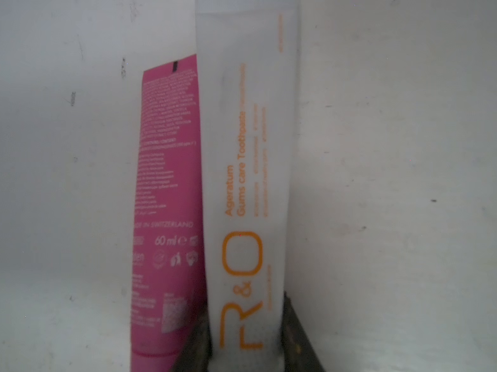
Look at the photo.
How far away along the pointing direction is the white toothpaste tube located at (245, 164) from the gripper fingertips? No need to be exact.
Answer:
2 centimetres from the fingertips.
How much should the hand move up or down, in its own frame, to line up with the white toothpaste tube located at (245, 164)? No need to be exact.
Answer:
It's 6 centimetres up.
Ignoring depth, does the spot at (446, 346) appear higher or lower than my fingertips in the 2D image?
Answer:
The spot at (446, 346) is lower in the 2D image.
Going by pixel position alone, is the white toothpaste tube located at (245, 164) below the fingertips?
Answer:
No.
